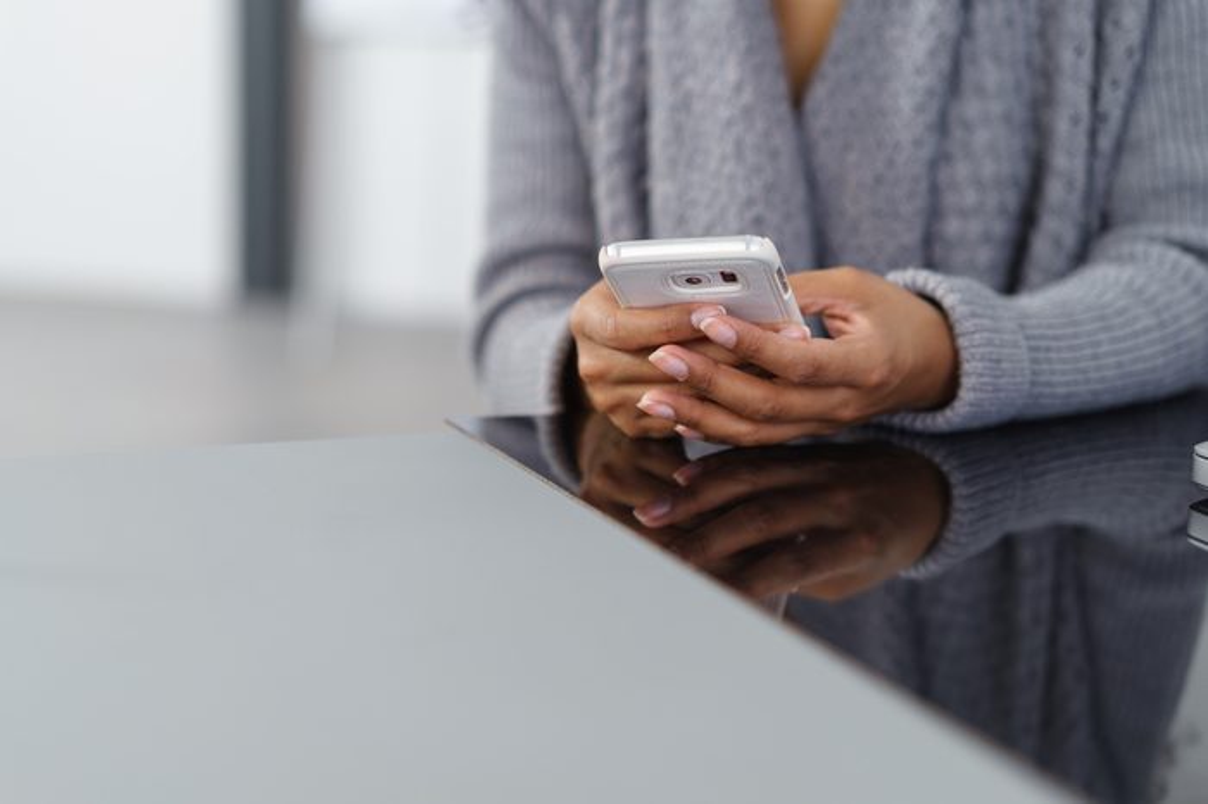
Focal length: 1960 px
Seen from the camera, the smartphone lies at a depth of 77.2 cm.
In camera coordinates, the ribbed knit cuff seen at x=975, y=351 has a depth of 87.5 cm.
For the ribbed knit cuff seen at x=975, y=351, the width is 7.4 cm.
